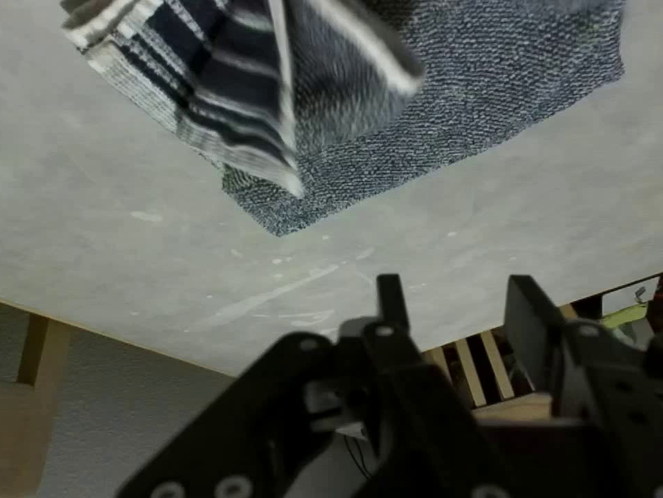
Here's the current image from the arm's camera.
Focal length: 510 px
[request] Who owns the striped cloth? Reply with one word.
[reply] Unknown
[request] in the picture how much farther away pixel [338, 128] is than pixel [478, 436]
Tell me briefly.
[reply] Something like 19cm.
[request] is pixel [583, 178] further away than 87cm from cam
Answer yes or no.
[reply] No.
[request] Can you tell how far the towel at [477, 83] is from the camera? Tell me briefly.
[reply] Depth: 29cm.
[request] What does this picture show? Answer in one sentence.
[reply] A black gripper is in front of a pale grey table with dark grey and striped cloth on it.
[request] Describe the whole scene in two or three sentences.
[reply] A light grey, scuffed tabletop fills much of the view, with a dark grey textured cloth and a striped dark and white cloth lying on it near the top. A black robotic gripper with two fingers reaches in from the bottom. Beyond the table's edge there are wooden pieces, including some slats, and a grey floor or wall.
